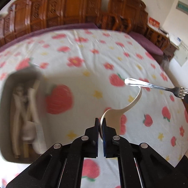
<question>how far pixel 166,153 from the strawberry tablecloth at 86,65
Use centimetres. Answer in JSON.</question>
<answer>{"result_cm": 36.5}</answer>
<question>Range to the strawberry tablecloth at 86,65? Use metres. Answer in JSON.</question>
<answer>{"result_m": 0.269}</answer>
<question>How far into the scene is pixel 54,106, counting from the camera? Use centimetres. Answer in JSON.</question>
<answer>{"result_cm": 18.6}</answer>
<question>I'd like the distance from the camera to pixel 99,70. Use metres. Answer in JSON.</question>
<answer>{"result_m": 0.262}</answer>
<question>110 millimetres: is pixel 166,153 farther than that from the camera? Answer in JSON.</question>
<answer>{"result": true}</answer>
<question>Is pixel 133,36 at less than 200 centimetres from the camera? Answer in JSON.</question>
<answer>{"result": true}</answer>
